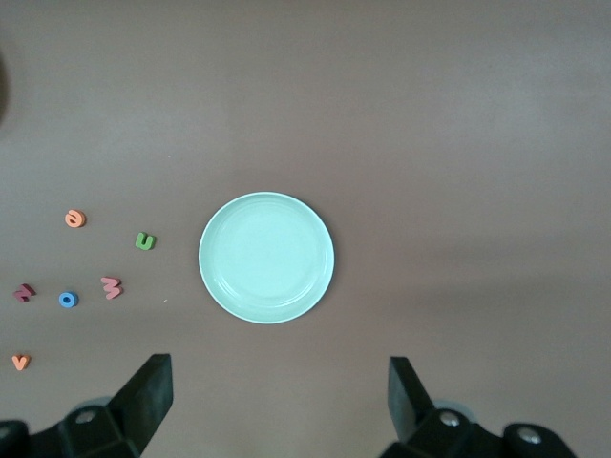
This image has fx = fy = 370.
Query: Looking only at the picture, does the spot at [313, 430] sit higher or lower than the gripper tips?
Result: lower
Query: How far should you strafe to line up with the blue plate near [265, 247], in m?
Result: left: 0.049 metres
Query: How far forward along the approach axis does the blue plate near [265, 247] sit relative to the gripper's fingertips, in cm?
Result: 39.8 centimetres
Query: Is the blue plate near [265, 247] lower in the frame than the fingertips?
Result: no
